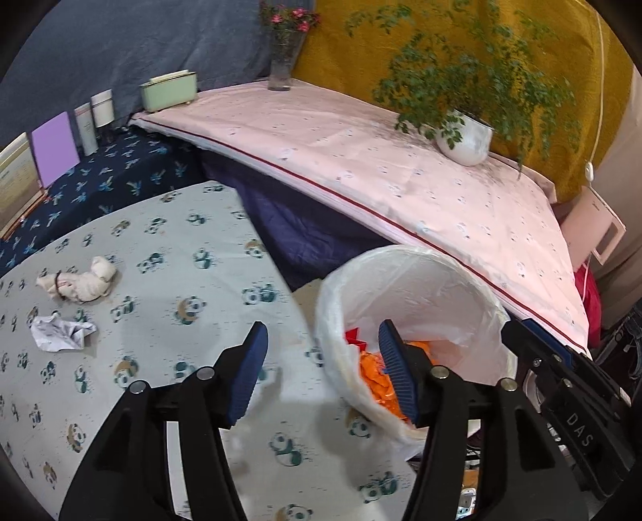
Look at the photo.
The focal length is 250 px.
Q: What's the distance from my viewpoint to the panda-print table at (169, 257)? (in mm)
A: 264mm
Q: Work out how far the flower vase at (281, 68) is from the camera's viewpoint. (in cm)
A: 76.6cm
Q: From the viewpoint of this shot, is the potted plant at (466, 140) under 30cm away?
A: no
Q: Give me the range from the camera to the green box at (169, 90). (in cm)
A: 52.8cm
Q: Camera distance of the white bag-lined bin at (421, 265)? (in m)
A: 0.328m
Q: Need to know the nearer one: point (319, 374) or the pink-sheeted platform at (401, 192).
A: point (319, 374)
